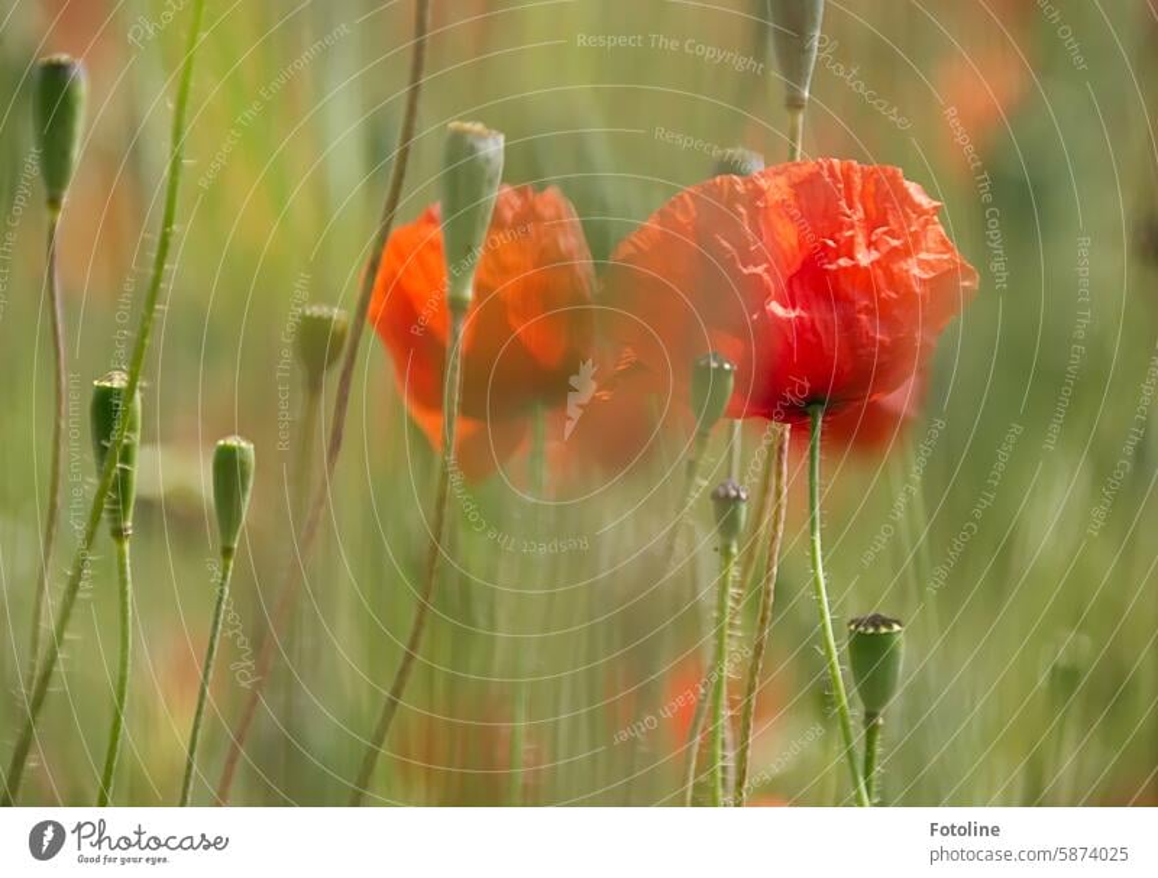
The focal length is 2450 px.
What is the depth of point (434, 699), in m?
0.31
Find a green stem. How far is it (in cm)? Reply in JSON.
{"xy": [429, 567], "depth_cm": 30.9}
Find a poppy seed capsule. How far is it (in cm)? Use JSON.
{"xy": [468, 203], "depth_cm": 29.1}
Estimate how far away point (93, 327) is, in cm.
30.4
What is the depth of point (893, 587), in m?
0.33
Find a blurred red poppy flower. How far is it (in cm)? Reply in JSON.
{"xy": [792, 284], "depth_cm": 28.8}
